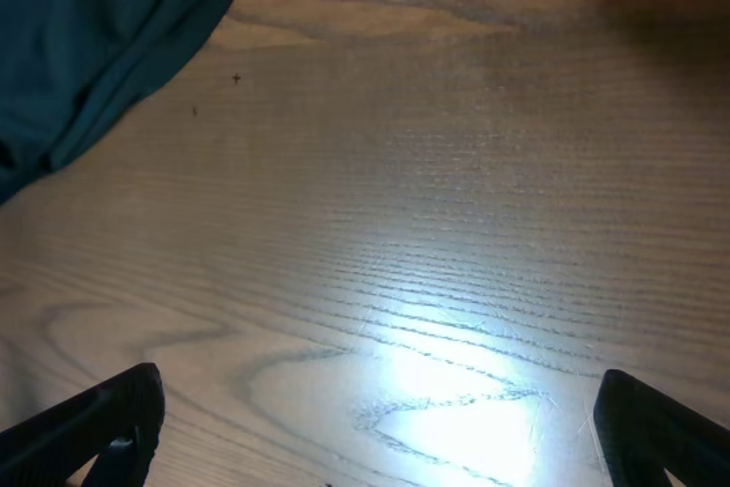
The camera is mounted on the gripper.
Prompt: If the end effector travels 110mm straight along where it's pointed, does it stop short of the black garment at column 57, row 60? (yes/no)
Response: Yes

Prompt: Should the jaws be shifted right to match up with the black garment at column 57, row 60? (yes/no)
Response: No

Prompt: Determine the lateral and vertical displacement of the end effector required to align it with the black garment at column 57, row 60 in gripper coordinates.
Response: 223mm to the left / 61mm up

